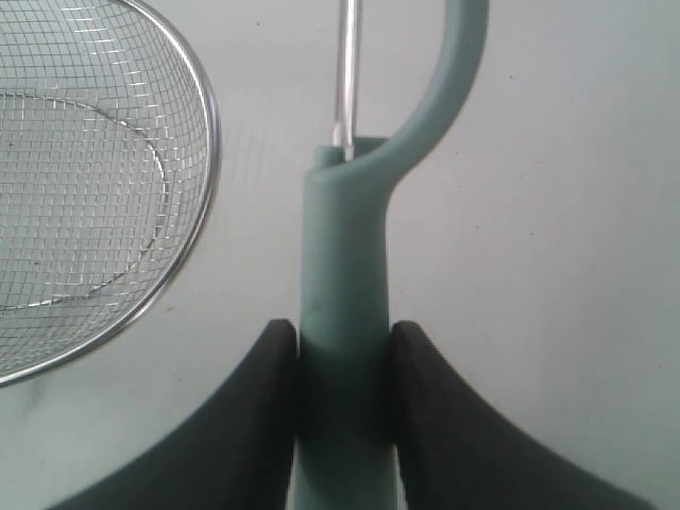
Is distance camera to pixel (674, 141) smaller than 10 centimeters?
No.
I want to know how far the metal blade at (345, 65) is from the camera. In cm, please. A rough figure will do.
It's roughly 31 centimeters from the lens.
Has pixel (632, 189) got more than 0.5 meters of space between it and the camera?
No.
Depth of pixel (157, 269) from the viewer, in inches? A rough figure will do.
Approximately 11 inches.
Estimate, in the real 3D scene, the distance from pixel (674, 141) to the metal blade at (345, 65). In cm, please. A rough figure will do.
Best guess: 18 centimeters.
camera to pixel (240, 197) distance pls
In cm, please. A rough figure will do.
Estimated at 29 centimeters.
